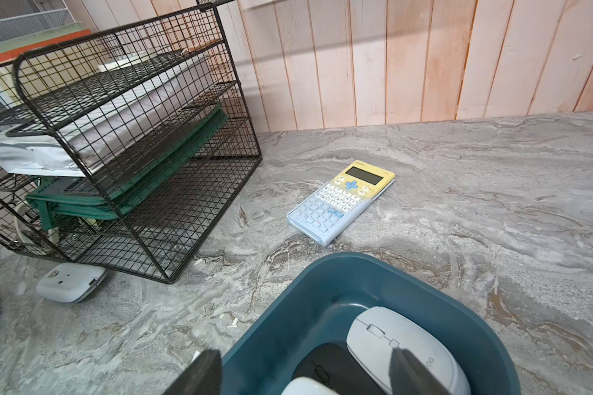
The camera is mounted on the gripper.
Operator: Quick sanity check: is the black mouse seen at [326, 367] closer than 7 cm to the end effector tips? Write 1 for yes and 0 for no.
Robot: 0
Operator: Euclidean distance, fingertips → the box seen at [274, 320]?
Robot: Around 13.3 cm to the box seen at [274, 320].
